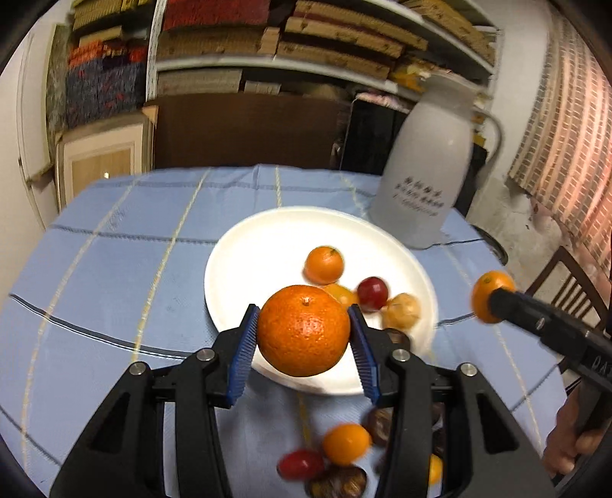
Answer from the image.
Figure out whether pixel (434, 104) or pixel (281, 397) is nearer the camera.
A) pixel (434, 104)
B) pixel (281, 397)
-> B
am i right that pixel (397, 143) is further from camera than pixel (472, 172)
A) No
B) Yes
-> A
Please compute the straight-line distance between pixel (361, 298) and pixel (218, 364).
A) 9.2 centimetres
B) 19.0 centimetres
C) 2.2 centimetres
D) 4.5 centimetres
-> B
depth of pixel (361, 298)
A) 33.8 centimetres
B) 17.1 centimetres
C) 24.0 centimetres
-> C
